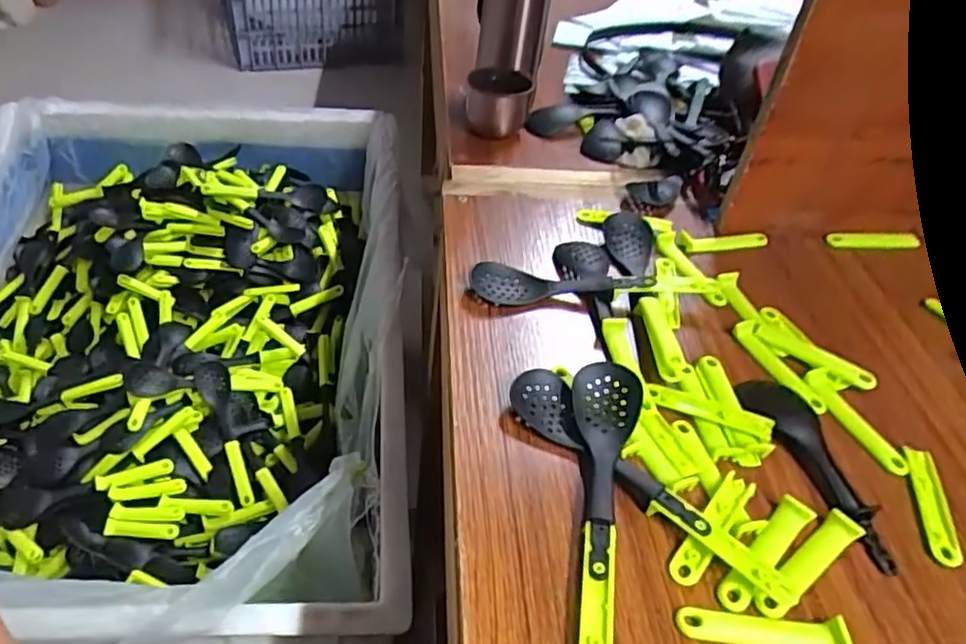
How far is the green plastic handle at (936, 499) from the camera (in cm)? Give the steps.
Edge pixels: (915, 449), (949, 568)
Actual size: about 7.0 cm
Size in pixels = sqrt((949 - 915)^2 + (568 - 449)^2) = 124 px
Focal length: about 650 px
Depth = focal length * actual size / size in pixels = 650 * 7.0 / 124 = 36.7 cm
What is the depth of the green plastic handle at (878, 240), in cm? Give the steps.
Edge pixels: (825, 241), (920, 242)
Actual size: about 8.1 cm
Size in pixels = sqrt((920 - 825)^2 + (242 - 241)^2) = 95 px
Depth = focal length * actual size / size in pixels = 650 * 8.1 / 95 = 55.4 cm
